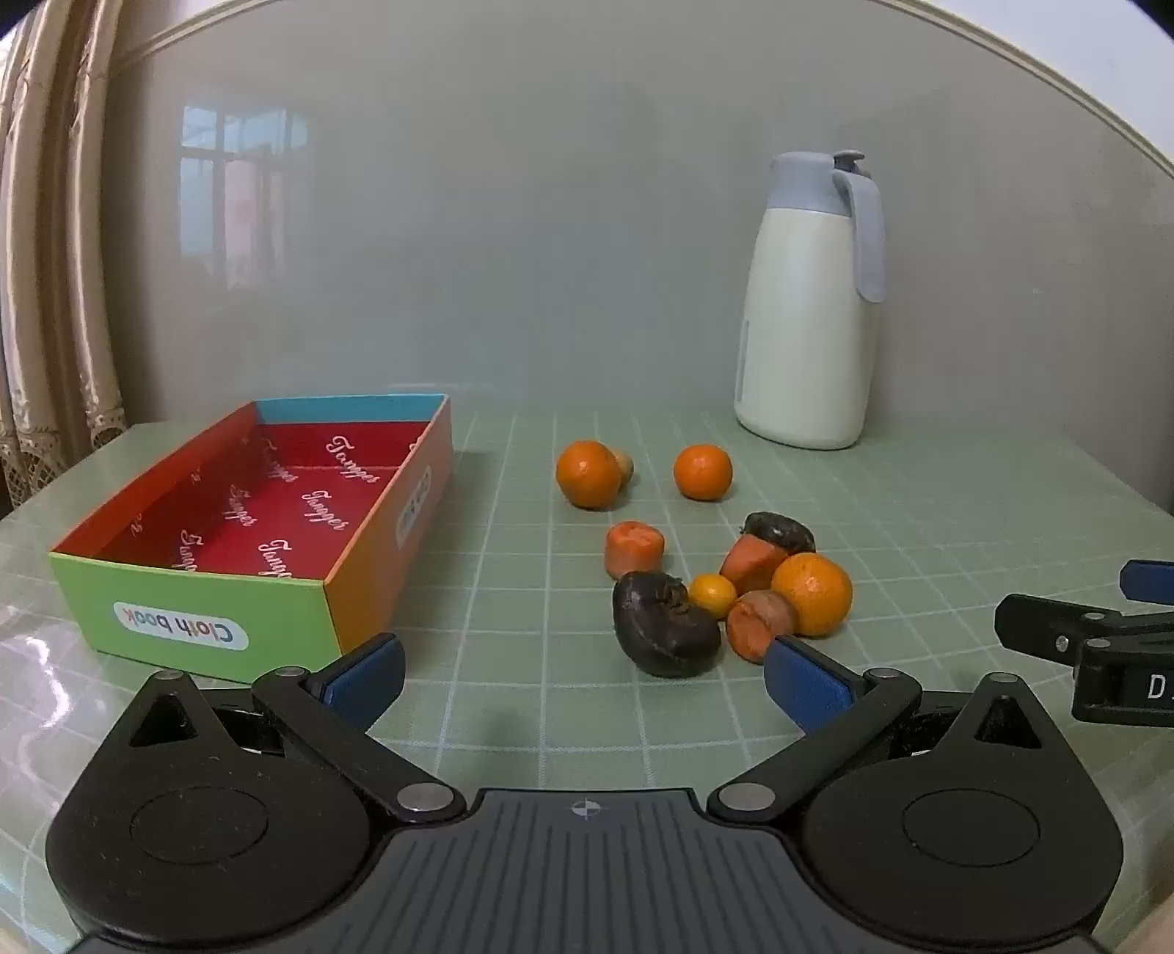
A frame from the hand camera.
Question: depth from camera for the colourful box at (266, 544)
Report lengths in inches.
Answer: 11.2

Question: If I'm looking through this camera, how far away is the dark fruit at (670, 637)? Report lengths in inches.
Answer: 8.1

